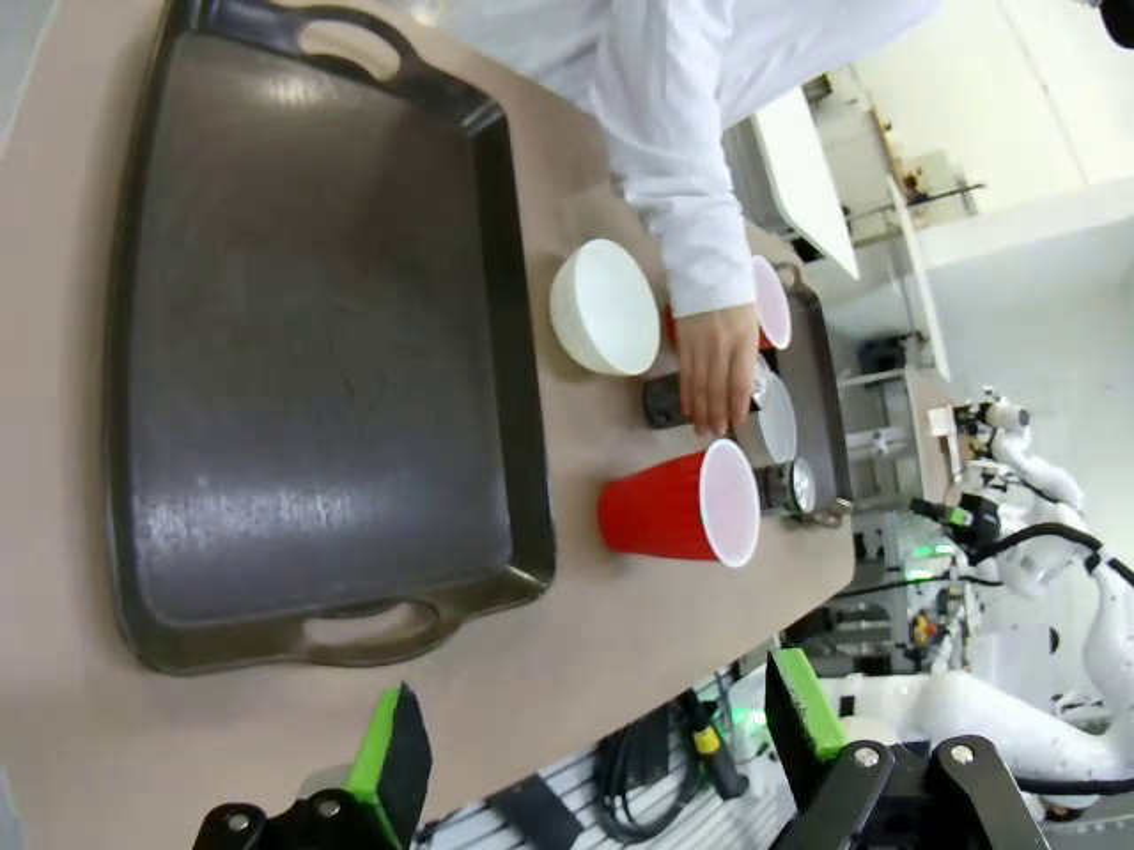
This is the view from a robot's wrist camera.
What's the physical length of the red cup @ column 686, row 509?
A) 22 cm
B) 37 cm
C) 13 cm
C
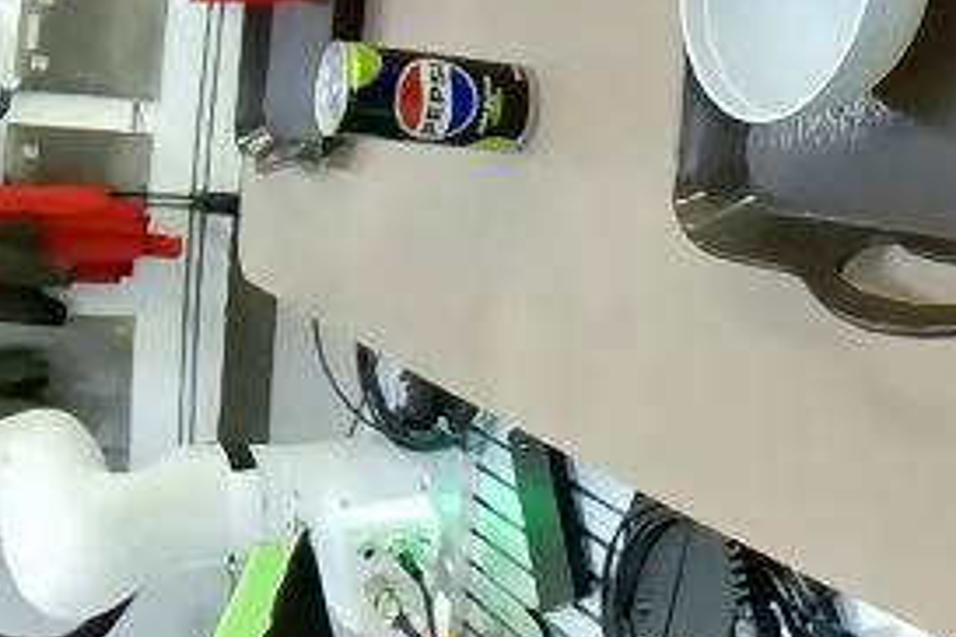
What's the physical length of the dark can?
A) 21 cm
B) 12 cm
C) 7 cm
B
